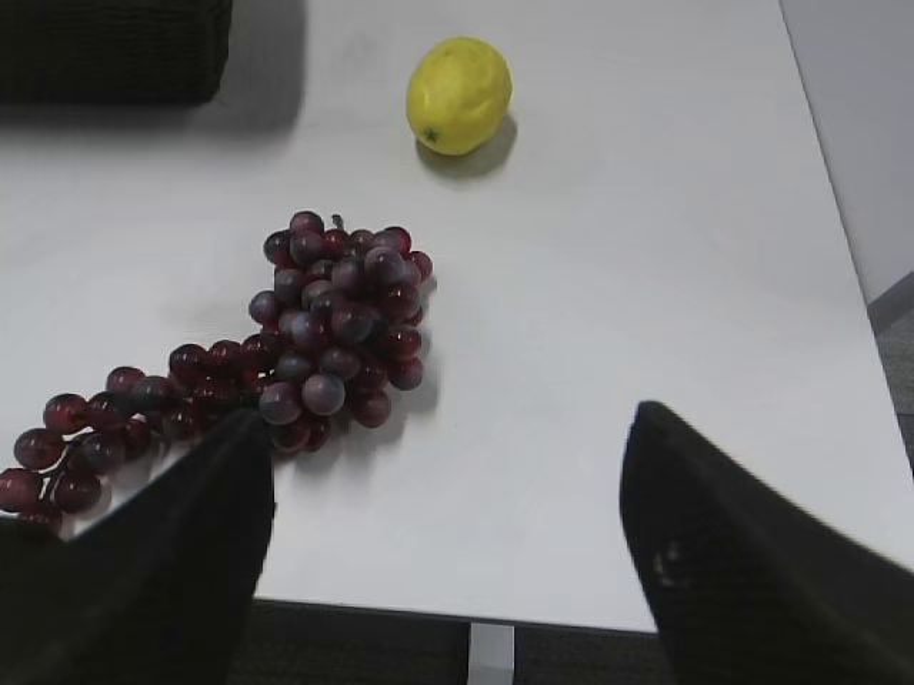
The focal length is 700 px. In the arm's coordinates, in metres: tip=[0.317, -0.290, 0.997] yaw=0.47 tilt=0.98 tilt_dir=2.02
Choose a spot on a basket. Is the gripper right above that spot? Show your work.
Basket: at (67, 50)
Going straight down, the gripper lands at: (429, 642)
Error right in the image ≈ -0.205 m
Error up in the image ≈ 0.296 m
Image right, in the arm's axes = (cos(yaw), sin(yaw)) = (cos(0.47), sin(0.47)) = (0.892, 0.453)
Image up, in the arm's axes = (-sin(yaw), cos(yaw)) = (-0.453, 0.892)
Move = error right · image right + error up · image up = -0.205 · (0.892, 0.453) + 0.296 · (-0.453, 0.892) = (-0.317, 0.171) m
Target = tip + move = (0.317, -0.290) + (-0.317, 0.171) = (0.000, -0.119) m
Length of the move = √((-0.317)² + 0.171²) = 0.360 m
Lined up (within 0.02 m)? 0.360 ≥ 0.02, so no
